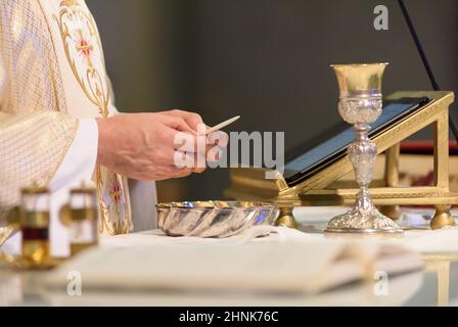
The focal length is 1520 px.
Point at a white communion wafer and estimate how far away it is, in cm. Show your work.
Position in the image: (222, 125)
Edges: (205, 133), (239, 117)
Apparent span = √((239 − 205)² + (133 − 117)²) = 38 px
Real span ≈ 5.0 cm
Distance = focal length × real span ÷ apparent span = 1520 × 5.0 ÷ 38 = 200.0 cm
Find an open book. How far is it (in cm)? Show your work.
Position in the image: (238, 266)
Edges: (51, 275), (419, 260)
Apparent span = √((419 − 51)² + (275 − 260)²) = 368 px
Real span ≈ 35.9 cm
Distance = focal length × real span ÷ apparent span = 1520 × 35.9 ÷ 368 = 148.3 cm
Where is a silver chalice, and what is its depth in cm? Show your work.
Position in the image: (362, 147)
Edges: (360, 65), (364, 231)
Apparent span = √((364 − 360)² + (231 − 65)²) = 166 px
Real span ≈ 23.6 cm
Distance = focal length × real span ÷ apparent span = 1520 × 23.6 ÷ 166 = 216.1 cm
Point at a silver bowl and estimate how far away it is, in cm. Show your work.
Position in the image: (213, 218)
Edges: (157, 220), (275, 215)
Apparent span = √((275 − 157)² + (220 − 215)²) = 118 px
Real span ≈ 16.1 cm
Distance = focal length × real span ÷ apparent span = 1520 × 16.1 ÷ 118 = 207.4 cm
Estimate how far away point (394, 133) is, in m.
2.349
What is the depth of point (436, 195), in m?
2.374
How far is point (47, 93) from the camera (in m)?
2.297
